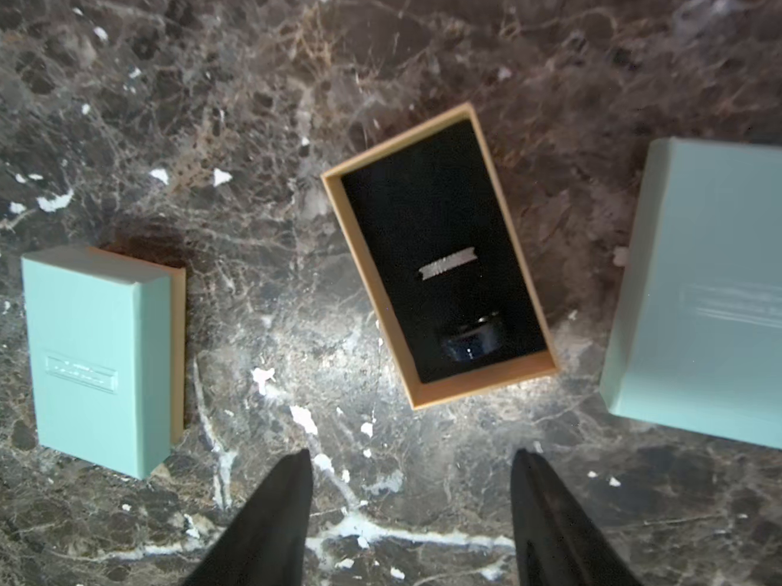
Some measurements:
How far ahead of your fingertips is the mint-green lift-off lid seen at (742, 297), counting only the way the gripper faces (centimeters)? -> about 3 cm
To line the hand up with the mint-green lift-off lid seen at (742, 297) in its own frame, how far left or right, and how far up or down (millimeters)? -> right 93 mm; up 27 mm
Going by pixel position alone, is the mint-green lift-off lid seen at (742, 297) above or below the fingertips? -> above
